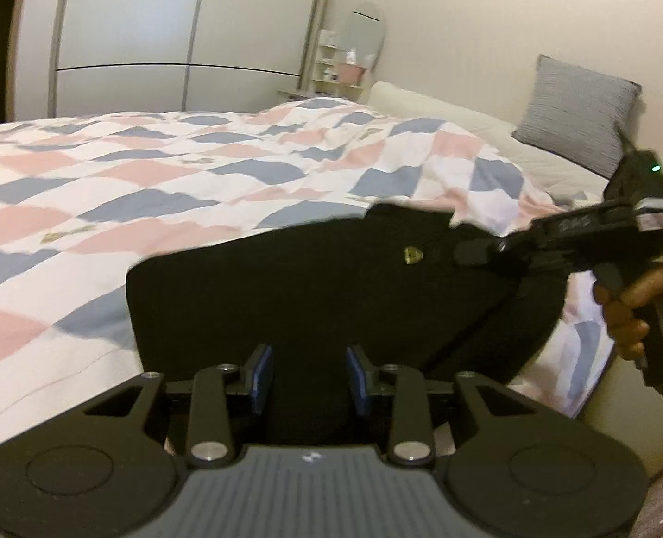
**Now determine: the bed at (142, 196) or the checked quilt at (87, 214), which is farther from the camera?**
the bed

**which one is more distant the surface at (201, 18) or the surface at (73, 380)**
the surface at (201, 18)

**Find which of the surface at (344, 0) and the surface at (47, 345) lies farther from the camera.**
the surface at (344, 0)

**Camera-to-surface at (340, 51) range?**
185.1 cm

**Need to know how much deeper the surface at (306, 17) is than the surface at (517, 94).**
85.9 cm

